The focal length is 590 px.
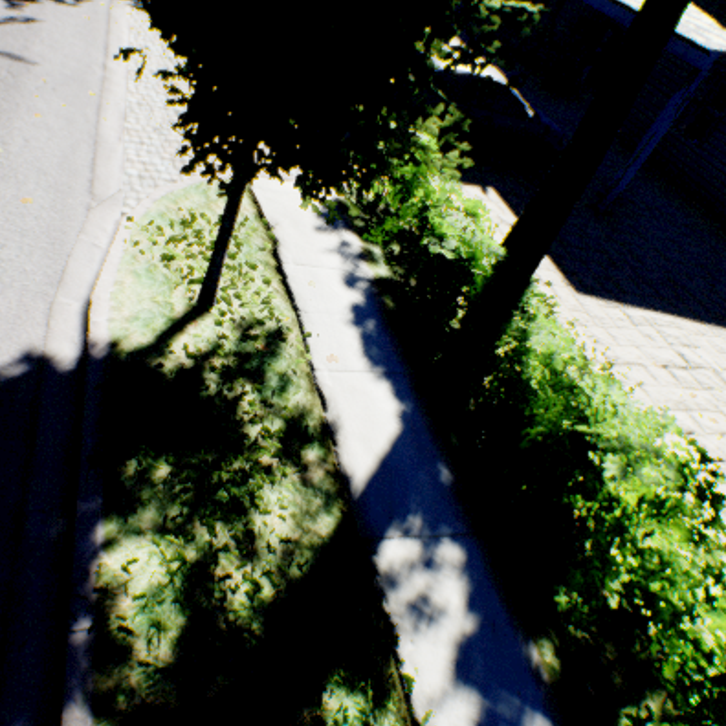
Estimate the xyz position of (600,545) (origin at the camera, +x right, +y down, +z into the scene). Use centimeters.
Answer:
(163, 124, 446)

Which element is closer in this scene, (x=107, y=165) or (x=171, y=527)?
(x=171, y=527)

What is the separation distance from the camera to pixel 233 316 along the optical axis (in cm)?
596

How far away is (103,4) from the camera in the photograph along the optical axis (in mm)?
10725

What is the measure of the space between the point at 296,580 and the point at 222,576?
546mm

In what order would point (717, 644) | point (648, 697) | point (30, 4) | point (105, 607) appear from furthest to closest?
point (30, 4)
point (717, 644)
point (648, 697)
point (105, 607)

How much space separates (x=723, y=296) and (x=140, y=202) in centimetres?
1014

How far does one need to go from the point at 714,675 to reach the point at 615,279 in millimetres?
7328

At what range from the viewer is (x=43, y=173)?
21.4 ft

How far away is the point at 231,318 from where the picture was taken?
5.87m

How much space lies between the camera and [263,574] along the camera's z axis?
4290 millimetres

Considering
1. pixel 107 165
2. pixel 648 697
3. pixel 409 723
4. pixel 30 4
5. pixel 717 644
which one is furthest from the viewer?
pixel 30 4

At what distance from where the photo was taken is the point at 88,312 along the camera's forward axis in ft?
17.7

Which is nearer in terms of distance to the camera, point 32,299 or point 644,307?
point 32,299

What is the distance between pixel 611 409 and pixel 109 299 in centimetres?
456

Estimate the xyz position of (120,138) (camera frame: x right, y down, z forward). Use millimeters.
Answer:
(-3396, -3138, 7593)

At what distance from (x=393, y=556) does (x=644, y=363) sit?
5.33 metres

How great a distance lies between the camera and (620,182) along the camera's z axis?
1143 cm

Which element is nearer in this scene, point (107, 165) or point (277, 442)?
point (277, 442)

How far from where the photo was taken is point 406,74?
3459mm

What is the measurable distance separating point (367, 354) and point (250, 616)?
2990 mm

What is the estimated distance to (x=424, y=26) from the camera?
2918 mm

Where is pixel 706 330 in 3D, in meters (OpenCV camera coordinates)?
(5.39, -0.58, 9.89)
